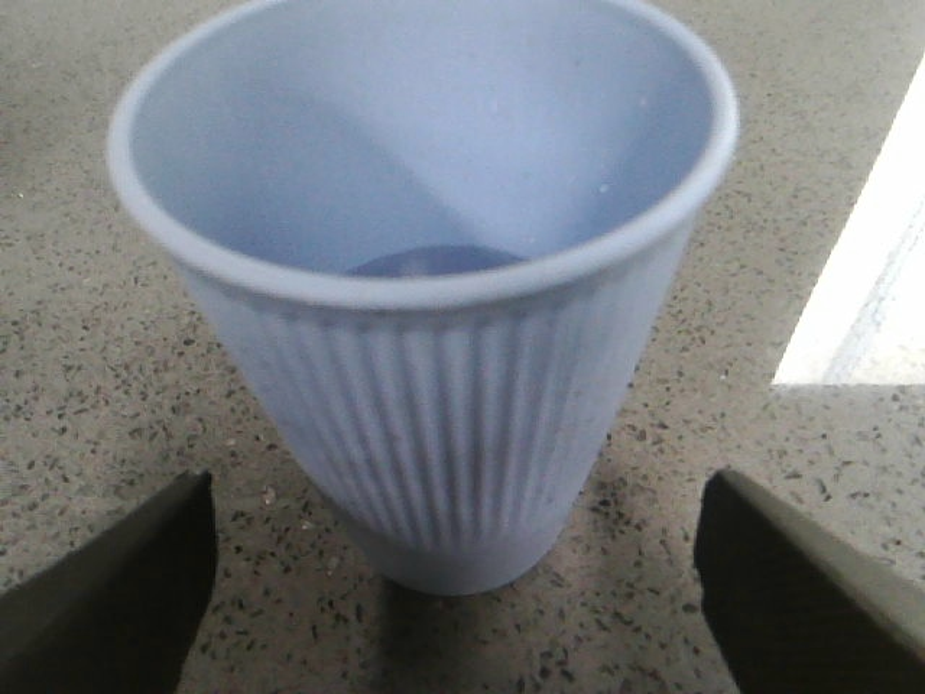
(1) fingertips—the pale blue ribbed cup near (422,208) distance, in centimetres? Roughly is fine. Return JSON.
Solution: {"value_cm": 7}
